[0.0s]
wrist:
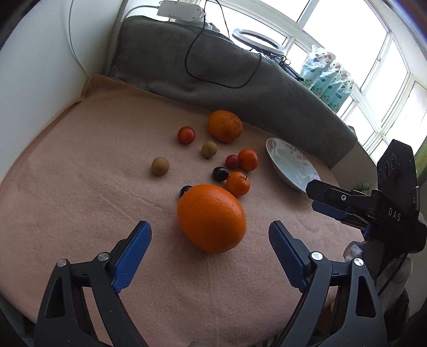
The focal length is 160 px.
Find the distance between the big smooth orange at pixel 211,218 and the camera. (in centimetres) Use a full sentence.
Seen from the camera, the big smooth orange at pixel 211,218 lies at a depth of 14.1 cm.
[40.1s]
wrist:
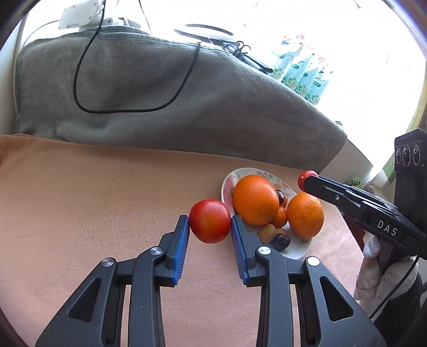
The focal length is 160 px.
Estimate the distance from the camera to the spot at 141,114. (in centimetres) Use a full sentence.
The camera is separated from the spot at 141,114 by 21.1 cm.
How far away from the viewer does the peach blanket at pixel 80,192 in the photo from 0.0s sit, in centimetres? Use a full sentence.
In camera coordinates, the peach blanket at pixel 80,192 in the photo from 0.0s has a depth of 14.5 cm.
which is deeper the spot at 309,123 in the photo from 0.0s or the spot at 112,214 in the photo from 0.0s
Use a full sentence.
Between the spot at 309,123 in the photo from 0.0s and the spot at 112,214 in the photo from 0.0s, the more distant from the lens is the spot at 309,123 in the photo from 0.0s.
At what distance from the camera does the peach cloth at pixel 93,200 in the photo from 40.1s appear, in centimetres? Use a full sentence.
The peach cloth at pixel 93,200 in the photo from 40.1s has a depth from the camera of 17.0 cm.
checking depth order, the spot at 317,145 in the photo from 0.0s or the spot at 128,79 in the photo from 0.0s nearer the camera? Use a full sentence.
Comparing the spot at 317,145 in the photo from 0.0s and the spot at 128,79 in the photo from 0.0s, the smaller distance from the camera belongs to the spot at 128,79 in the photo from 0.0s.
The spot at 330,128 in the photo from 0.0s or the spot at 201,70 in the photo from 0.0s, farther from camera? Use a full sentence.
Depth comparison of the spot at 330,128 in the photo from 0.0s and the spot at 201,70 in the photo from 0.0s: the farther is the spot at 330,128 in the photo from 0.0s.
